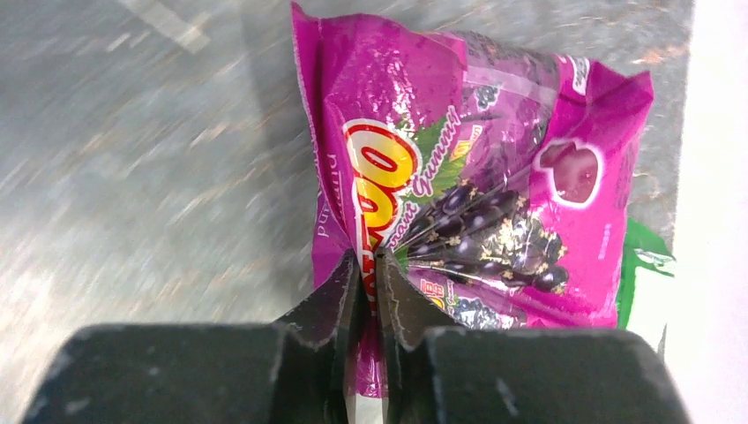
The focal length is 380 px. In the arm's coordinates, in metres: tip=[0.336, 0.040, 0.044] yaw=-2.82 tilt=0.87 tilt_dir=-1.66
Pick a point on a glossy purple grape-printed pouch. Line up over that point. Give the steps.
Glossy purple grape-printed pouch: pixel (476, 132)
Spot straight below the gripper: (334, 239)
Error right in the image ≈ 0.035 m
Error up in the image ≈ 0.047 m
Image right, in the arm's axes = (cos(yaw), sin(yaw)) = (cos(-2.82), sin(-2.82)) = (-0.949, -0.316)
Image up, in the arm's axes = (-sin(yaw), cos(yaw)) = (0.316, -0.949)
Move = error right · image right + error up · image up = 0.035 · (-0.949, -0.316) + 0.047 · (0.316, -0.949) = (-0.018, -0.056) m
Target = tip + move = (0.336, 0.040) + (-0.018, -0.056) = (0.318, -0.016) m
Distance to move = √((-0.018)² + (-0.056)²) = 0.059 m
Already lined up (within 0.02 m)? 0.059 ≥ 0.02, so no
